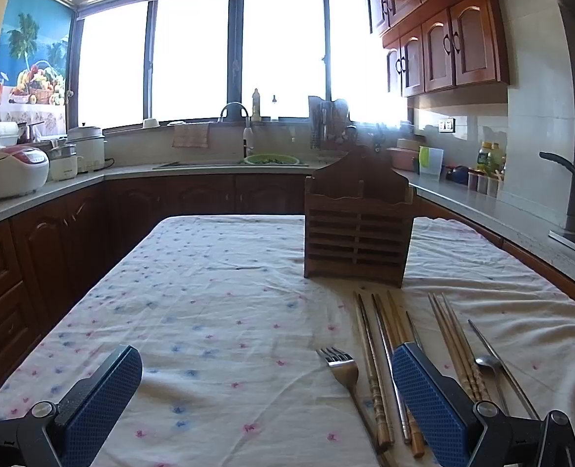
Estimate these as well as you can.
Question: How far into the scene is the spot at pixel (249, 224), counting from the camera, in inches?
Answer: 25.8

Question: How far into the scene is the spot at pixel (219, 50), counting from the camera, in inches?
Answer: 74.0

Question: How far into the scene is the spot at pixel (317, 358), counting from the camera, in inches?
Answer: 10.0

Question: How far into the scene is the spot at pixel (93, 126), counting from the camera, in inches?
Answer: 60.7

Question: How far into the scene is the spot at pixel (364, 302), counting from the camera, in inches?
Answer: 14.0

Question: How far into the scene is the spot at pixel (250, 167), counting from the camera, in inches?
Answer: 55.8

